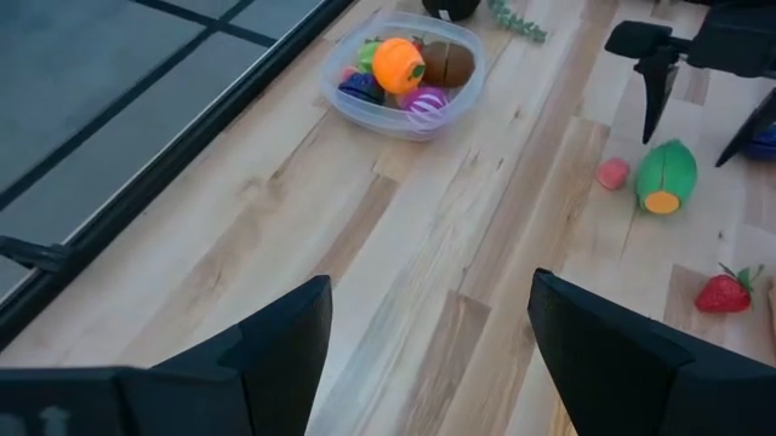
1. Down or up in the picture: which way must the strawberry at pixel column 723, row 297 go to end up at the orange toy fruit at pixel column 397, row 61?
up
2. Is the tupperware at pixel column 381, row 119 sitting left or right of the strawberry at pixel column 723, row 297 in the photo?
left
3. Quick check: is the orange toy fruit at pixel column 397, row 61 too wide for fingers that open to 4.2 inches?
No.
